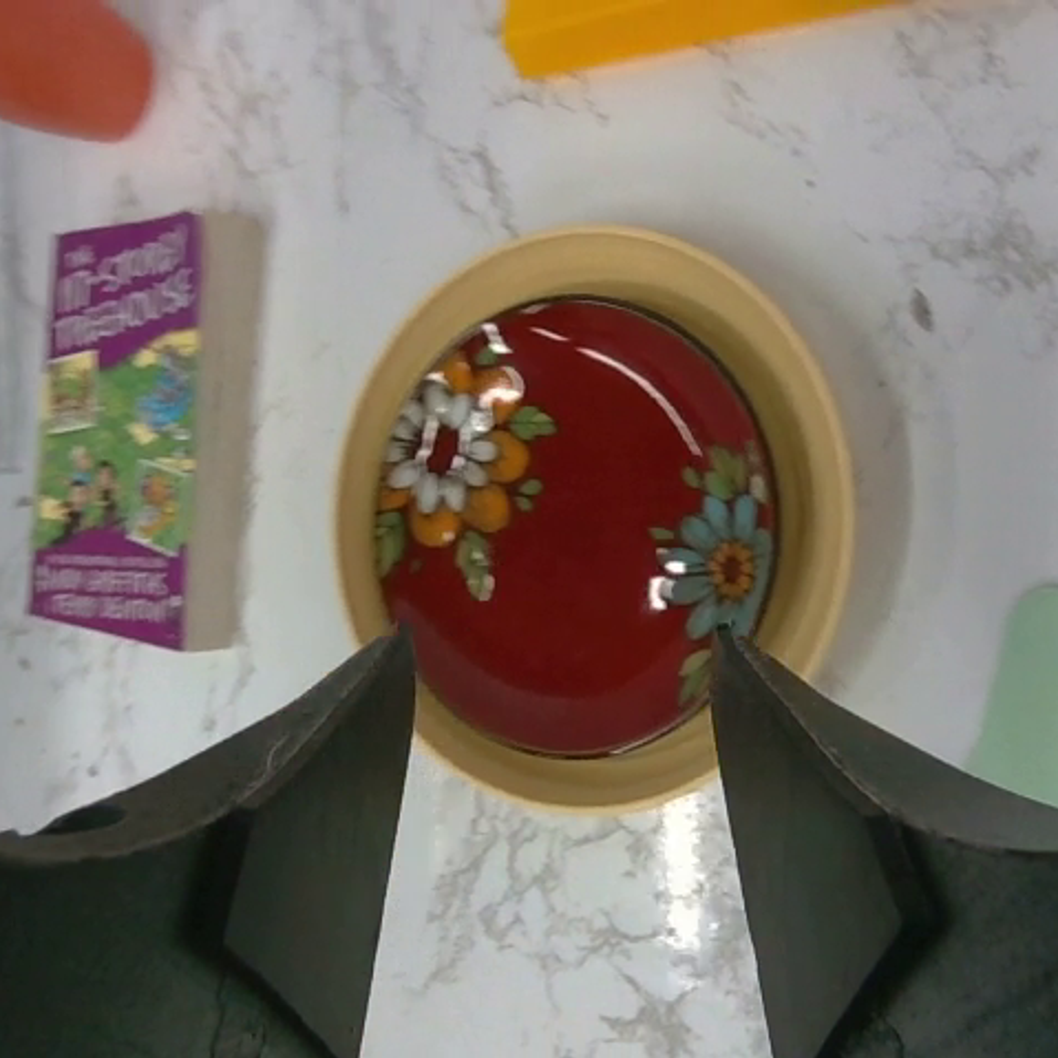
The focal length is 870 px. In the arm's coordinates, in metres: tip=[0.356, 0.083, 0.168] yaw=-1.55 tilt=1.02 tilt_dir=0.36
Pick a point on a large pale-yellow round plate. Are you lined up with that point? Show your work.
Large pale-yellow round plate: at (652, 270)
Spot straight below the gripper: (771, 625)
Gap right in the image: about -0.036 m
Gap up in the image: about 0.116 m
Image right, in the arm's axes = (cos(yaw), sin(yaw)) = (cos(-1.55), sin(-1.55)) = (0.021, -1.000)
Image up, in the arm's axes = (-sin(yaw), cos(yaw)) = (1.000, 0.021)
Move = gap right * image right + gap up * image up = -0.036 * (0.021, -1.000) + 0.116 * (1.000, 0.021) = (0.115, 0.038) m
Goal = tip + move = (0.356, 0.083) + (0.115, 0.038) = (0.471, 0.121) m
Distance to move = sqrt(0.115^2 + 0.038^2) = 0.121 m
Lined up (within 0.02 m)? 0.121 >= 0.02, so no
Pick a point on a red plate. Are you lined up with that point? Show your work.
Red plate: at (579, 520)
Spot straight below the gripper: (771, 625)
Gap right in the image: about -0.069 m
Gap up in the image: about 0.035 m
Image right, in the arm's axes = (cos(yaw), sin(yaw)) = (cos(-1.55), sin(-1.55)) = (0.021, -1.000)
Image up, in the arm's axes = (-sin(yaw), cos(yaw)) = (1.000, 0.021)
Move = gap right * image right + gap up * image up = -0.069 * (0.021, -1.000) + 0.035 * (1.000, 0.021) = (0.034, 0.070) m
Goal = tip + move = (0.356, 0.083) + (0.034, 0.070) = (0.390, 0.153) m
Distance to move = sqrt(0.034^2 + 0.070^2) = 0.078 m
Lined up (within 0.02 m)? 0.078 >= 0.02, so no
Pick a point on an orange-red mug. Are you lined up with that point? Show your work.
Orange-red mug: at (62, 67)
Spot straight below the gripper: (771, 625)
Gap right in the image: about -0.313 m
Gap up in the image: about 0.254 m
Image right, in the arm's axes = (cos(yaw), sin(yaw)) = (cos(-1.55), sin(-1.55)) = (0.021, -1.000)
Image up, in the arm's axes = (-sin(yaw), cos(yaw)) = (1.000, 0.021)
Move = gap right * image right + gap up * image up = -0.313 * (0.021, -1.000) + 0.254 * (1.000, 0.021) = (0.247, 0.318) m
Goal = tip + move = (0.356, 0.083) + (0.247, 0.318) = (0.603, 0.401) m
Distance to move = sqrt(0.247^2 + 0.318^2) = 0.403 m
Lined up (within 0.02 m)? 0.403 >= 0.02, so no
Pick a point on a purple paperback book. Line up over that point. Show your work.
Purple paperback book: at (113, 520)
Spot straight below the gripper: (771, 625)
Gap right in the image: about -0.313 m
Gap up in the image: about 0.046 m
Image right, in the arm's axes = (cos(yaw), sin(yaw)) = (cos(-1.55), sin(-1.55)) = (0.021, -1.000)
Image up, in the arm's axes = (-sin(yaw), cos(yaw)) = (1.000, 0.021)
Move = gap right * image right + gap up * image up = -0.313 * (0.021, -1.000) + 0.046 * (1.000, 0.021) = (0.039, 0.314) m
Goal = tip + move = (0.356, 0.083) + (0.039, 0.314) = (0.395, 0.397) m
Distance to move = sqrt(0.039^2 + 0.314^2) = 0.316 m
Already lined up (within 0.02 m)? 0.316 >= 0.02, so no
